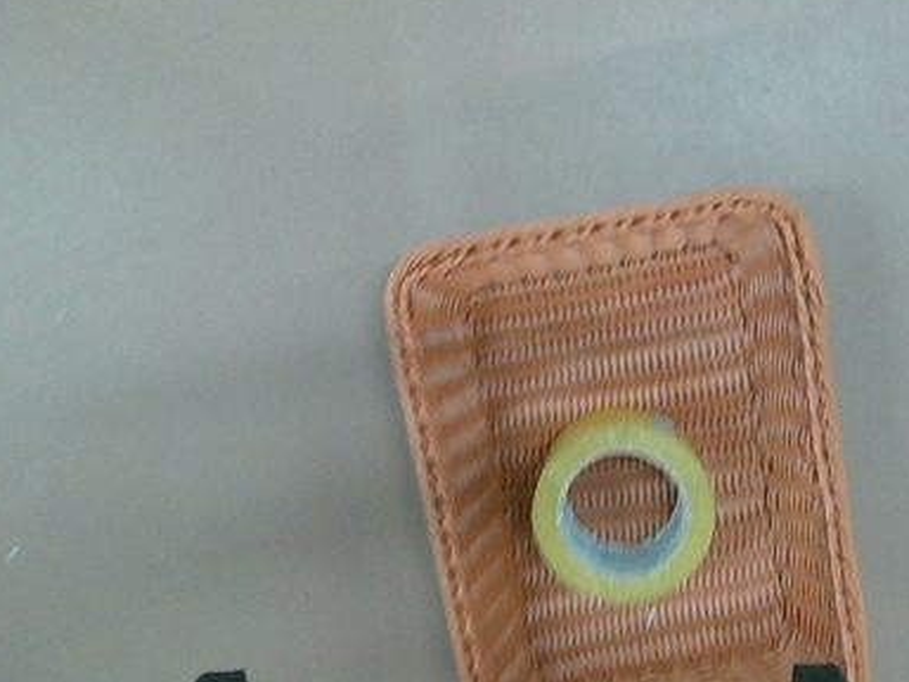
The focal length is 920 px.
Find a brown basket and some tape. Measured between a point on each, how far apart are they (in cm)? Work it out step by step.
Brown basket: at (680, 309), depth ≈ 56.6 cm
Tape: at (616, 571), depth ≈ 57.1 cm
Offset in the image plane ≈ 16.8 cm
Depth offset = 57.1 − 56.6 = 0.5 cm
Total distance = √(offset in the image plane² + depth offset²) = √(16.8² + 0.5²) = 16.8 cm
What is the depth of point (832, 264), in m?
0.561
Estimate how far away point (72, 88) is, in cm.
55.8
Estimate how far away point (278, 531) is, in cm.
60.1
